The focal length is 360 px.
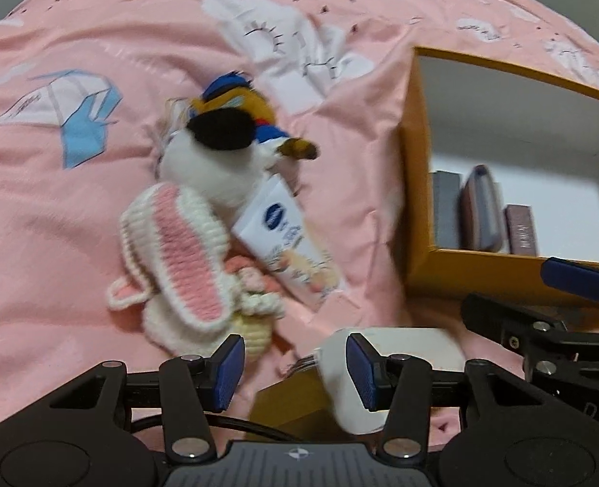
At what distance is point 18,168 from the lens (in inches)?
6.89

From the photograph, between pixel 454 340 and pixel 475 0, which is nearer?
pixel 454 340

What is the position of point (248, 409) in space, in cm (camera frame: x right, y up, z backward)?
(-3.4, -10.9, -21.9)

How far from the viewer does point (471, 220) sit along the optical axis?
248 mm

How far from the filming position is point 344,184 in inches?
13.04

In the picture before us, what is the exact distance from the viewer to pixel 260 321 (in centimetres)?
20.7

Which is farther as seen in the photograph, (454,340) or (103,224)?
(454,340)

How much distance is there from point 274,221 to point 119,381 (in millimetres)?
177

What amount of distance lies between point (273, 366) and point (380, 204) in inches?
7.25

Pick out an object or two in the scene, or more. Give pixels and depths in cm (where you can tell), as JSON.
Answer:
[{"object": "lotion tube", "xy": [290, 243], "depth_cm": 25.5}, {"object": "pink cover", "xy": [30, 223], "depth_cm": 15.8}, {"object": "orange box", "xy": [416, 175]}, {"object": "crochet bunny", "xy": [180, 249], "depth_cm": 17.0}, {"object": "tan box", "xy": [290, 398], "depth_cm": 20.3}]

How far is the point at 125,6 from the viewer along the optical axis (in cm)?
33.5

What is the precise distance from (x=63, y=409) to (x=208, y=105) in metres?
0.293

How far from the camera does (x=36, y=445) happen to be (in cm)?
4.7

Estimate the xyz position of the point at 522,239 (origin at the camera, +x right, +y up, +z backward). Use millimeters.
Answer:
(175, 5, -245)

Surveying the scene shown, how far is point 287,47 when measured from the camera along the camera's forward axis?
15.53 inches

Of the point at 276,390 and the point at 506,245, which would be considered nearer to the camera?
the point at 276,390

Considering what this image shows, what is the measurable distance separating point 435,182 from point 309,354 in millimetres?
174

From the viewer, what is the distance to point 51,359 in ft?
0.423
